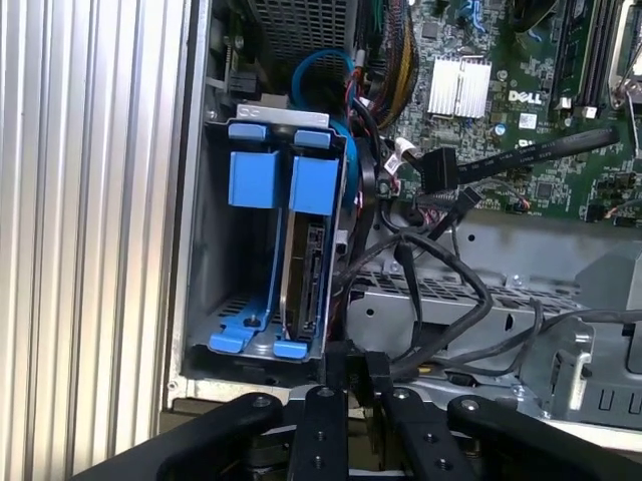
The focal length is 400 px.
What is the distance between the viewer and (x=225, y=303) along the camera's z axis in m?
0.268

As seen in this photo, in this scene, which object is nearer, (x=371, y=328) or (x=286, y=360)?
(x=286, y=360)

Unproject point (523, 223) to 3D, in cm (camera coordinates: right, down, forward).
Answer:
(17.1, -1.8, 33.4)

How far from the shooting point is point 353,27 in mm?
204

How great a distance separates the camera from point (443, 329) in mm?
256

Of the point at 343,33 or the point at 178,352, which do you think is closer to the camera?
the point at 178,352

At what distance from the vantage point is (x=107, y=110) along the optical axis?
34.3cm

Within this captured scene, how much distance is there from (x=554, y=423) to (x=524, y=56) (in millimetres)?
265

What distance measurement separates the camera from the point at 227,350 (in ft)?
0.635

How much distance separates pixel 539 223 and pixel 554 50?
0.449 ft

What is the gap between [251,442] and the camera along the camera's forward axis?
3.90 inches

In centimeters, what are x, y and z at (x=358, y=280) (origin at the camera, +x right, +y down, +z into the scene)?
(2.6, 2.5, 27.8)

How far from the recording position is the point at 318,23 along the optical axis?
0.659 ft

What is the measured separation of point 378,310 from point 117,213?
9.81 inches

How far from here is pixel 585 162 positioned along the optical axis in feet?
1.035

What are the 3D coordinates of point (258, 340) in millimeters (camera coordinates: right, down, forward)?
(-34, 52, 215)

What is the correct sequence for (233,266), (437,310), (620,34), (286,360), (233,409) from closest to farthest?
1. (233,409)
2. (286,360)
3. (437,310)
4. (233,266)
5. (620,34)

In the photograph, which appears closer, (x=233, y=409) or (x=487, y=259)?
(x=233, y=409)

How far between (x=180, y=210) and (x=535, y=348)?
0.215m

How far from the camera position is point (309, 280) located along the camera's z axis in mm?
200

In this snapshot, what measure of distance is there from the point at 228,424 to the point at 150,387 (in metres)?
0.136

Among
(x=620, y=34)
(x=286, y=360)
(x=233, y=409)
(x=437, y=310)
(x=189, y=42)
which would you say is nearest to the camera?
(x=233, y=409)

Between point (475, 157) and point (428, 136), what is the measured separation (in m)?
0.042
